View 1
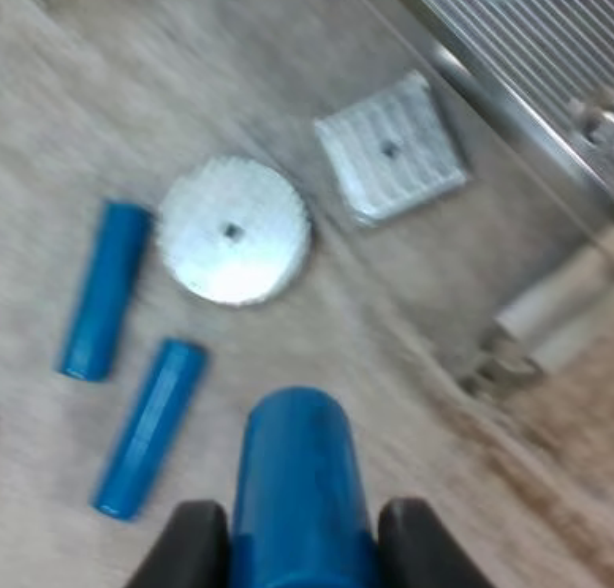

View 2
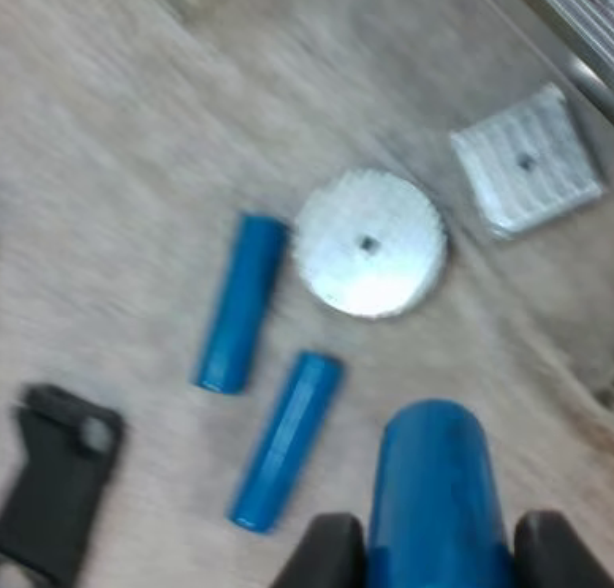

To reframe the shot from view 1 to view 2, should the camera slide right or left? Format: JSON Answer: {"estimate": "left"}
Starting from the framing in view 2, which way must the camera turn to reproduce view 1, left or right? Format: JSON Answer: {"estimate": "right"}
